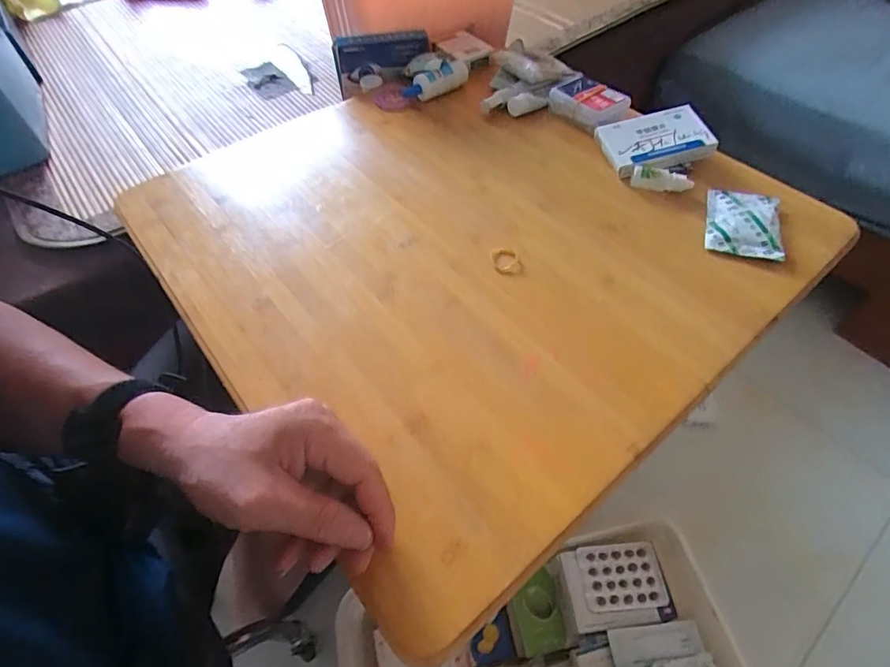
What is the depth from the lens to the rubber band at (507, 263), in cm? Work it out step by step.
Opposite edges: (492, 261), (521, 261)
Real size across the view ≈ 2.8 cm
Size in pixels = 521 - 492 = 29 px
Focal length ≈ 460 px
Depth = focal length × real size / size in pixels = 460 × 2.8 / 29 = 44.4 cm
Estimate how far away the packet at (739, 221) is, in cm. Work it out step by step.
Opposite edges: (705, 225), (780, 225)
Real size across the view ≈ 7.7 cm
Size in pixels = 780 - 705 = 75 px
Depth = focal length × real size / size in pixels = 460 × 7.7 / 75 = 47.2 cm
